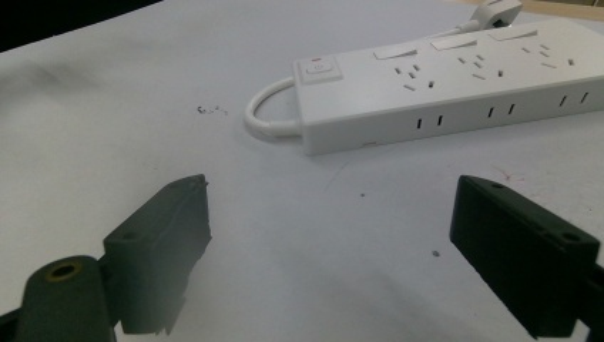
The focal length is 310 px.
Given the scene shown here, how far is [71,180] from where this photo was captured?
0.683ft

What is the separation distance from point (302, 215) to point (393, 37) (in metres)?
0.225

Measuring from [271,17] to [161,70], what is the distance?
0.156 metres

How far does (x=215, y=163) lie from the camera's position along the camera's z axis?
0.201m

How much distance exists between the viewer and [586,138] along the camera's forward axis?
0.175 metres

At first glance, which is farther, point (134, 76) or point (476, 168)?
point (134, 76)

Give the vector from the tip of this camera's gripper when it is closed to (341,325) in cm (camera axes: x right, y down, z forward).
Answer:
(0.7, 5.2, 0.9)

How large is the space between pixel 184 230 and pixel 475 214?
81mm

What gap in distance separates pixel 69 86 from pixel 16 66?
5.07 inches

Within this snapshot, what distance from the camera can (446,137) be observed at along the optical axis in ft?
0.625

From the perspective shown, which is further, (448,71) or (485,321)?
(448,71)

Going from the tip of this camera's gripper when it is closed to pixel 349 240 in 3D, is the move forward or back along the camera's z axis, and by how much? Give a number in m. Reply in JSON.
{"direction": "forward", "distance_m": 0.036}

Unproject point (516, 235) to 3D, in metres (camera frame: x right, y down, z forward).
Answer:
(0.052, 0.015, 0.074)

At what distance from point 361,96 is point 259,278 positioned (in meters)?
0.121

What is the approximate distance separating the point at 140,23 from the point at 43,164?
300mm

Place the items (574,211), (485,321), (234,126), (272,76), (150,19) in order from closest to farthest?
1. (485,321)
2. (574,211)
3. (234,126)
4. (272,76)
5. (150,19)

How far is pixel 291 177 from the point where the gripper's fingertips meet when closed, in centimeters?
7.2

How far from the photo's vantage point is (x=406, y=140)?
19.2 centimetres

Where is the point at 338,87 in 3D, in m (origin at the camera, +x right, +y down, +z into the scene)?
(0.024, -0.055, 0.201)

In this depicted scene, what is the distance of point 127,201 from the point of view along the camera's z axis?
18.6 cm

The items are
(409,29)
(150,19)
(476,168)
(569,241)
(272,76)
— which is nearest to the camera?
(569,241)

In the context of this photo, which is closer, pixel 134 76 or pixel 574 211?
pixel 574 211

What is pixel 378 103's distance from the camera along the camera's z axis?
183 mm

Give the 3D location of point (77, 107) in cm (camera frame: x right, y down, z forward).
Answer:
(-20.4, -5.9, 28.1)

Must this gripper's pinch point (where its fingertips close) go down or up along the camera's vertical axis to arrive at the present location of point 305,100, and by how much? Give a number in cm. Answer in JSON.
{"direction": "up", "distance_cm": 5.3}

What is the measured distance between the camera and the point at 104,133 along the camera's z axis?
0.244 m

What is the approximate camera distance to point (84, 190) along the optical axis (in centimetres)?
19.9
